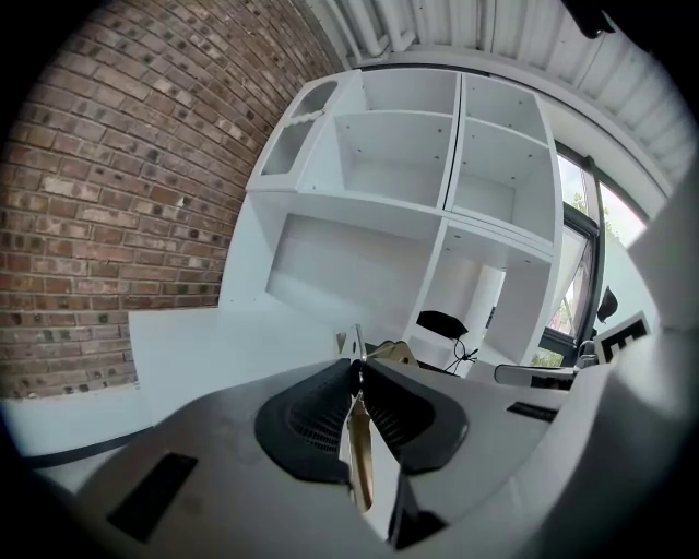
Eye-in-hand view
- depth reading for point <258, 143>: 580 mm
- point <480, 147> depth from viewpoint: 343 mm
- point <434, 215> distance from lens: 318 mm
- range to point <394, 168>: 590 mm
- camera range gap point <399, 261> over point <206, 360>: 338 mm
